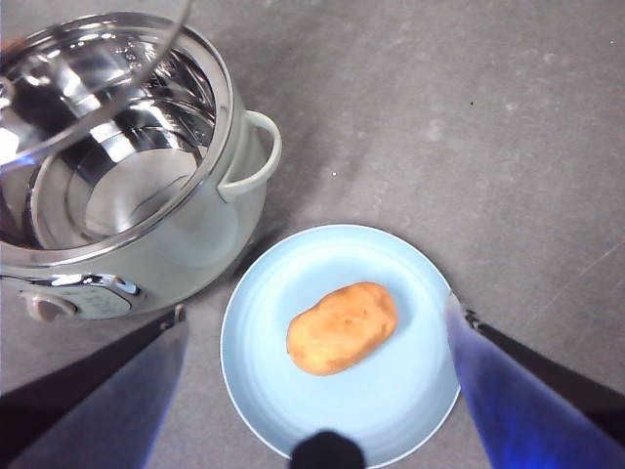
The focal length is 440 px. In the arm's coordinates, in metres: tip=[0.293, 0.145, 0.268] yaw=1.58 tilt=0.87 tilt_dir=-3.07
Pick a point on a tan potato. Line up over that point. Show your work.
Tan potato: pixel (353, 319)
Where the gripper would land: (335, 415)
Gap right in the image ≈ 0.015 m
Gap up in the image ≈ 0.060 m
Image right, in the arm's axes = (cos(yaw), sin(yaw)) = (cos(1.58), sin(1.58)) = (-0.009, 1.000)
Image up, in the arm's axes = (-sin(yaw), cos(yaw)) = (-1.000, -0.009)
Move = gap right × image right + gap up × image up = 0.015 × (-0.009, 1.000) + 0.060 × (-1.000, -0.009) = (-0.060, 0.014) m
Goal = tip + move = (0.293, 0.145) + (-0.060, 0.014) = (0.233, 0.159) m
Length of the move = √((-0.060)² + 0.014²) = 0.062 m
Lined up before the move (within 0.02 m)? 0.062 ≥ 0.02, so no
